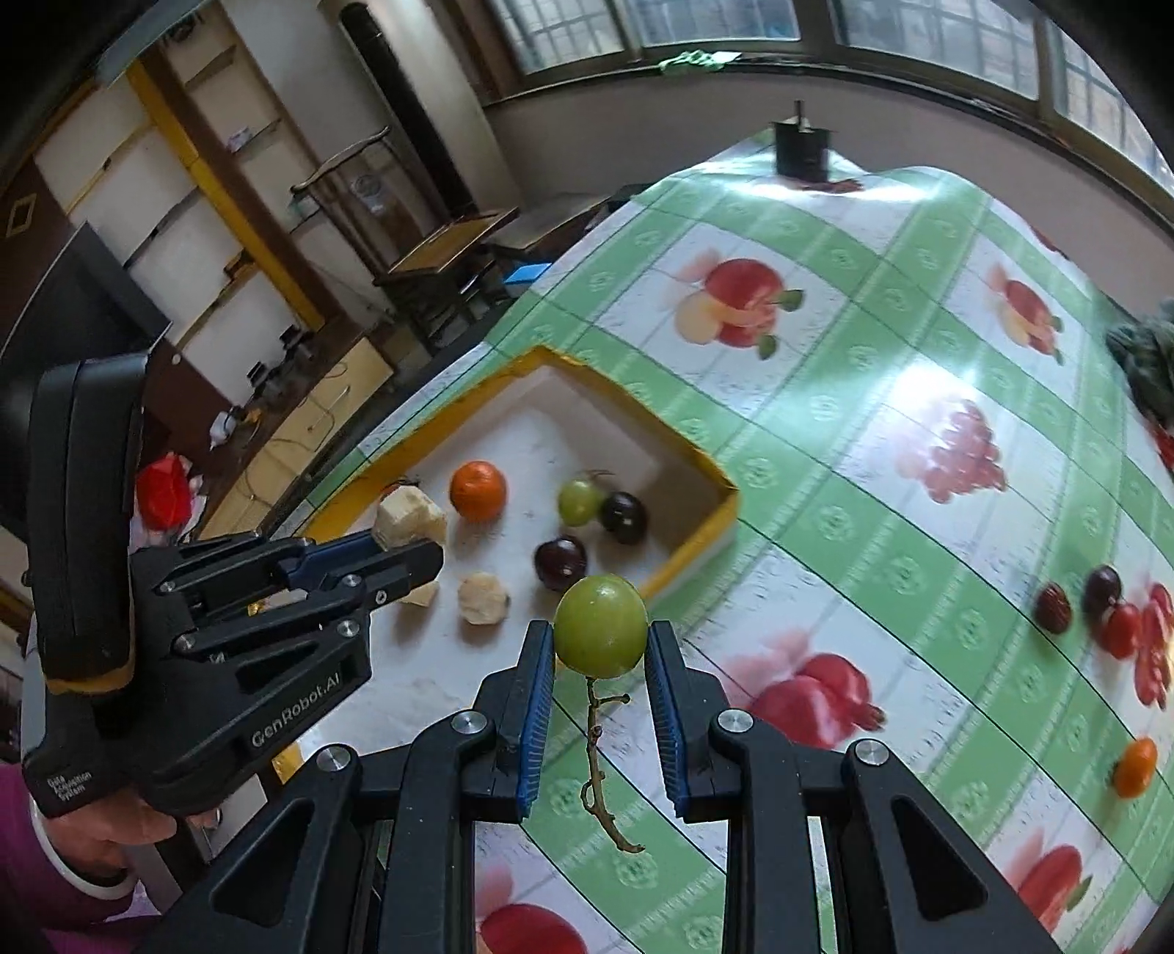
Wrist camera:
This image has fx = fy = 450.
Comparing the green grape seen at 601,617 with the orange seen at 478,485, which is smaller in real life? the green grape
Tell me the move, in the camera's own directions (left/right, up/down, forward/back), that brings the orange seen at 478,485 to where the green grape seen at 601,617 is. right 2.7 inches, down 1.8 inches and back 5.7 inches
